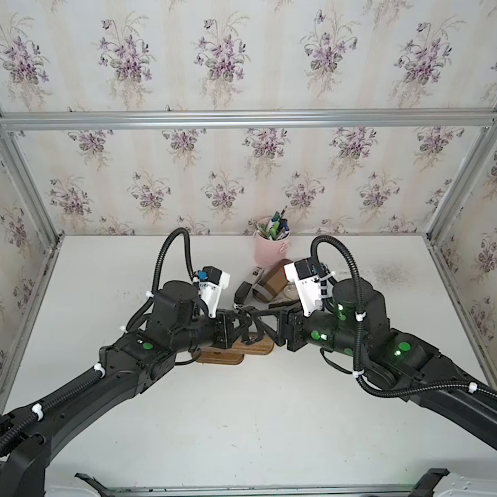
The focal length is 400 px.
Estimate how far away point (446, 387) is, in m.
0.500
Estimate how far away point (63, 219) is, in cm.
119.7
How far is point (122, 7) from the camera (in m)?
0.811
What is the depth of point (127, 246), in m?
1.230
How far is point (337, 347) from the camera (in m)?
0.613
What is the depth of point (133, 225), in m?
1.218
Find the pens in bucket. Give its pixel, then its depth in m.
(277, 228), 1.069 m
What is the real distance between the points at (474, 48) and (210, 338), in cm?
83.9
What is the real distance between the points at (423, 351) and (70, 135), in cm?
92.5
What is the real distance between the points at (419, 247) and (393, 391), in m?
0.772
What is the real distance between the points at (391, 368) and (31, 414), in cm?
44.0
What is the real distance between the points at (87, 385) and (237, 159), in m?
0.746
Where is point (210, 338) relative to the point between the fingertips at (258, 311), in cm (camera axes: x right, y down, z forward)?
-8.5, 4.5, -2.6
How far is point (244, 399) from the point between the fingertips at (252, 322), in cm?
21.7
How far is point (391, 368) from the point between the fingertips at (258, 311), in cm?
26.1
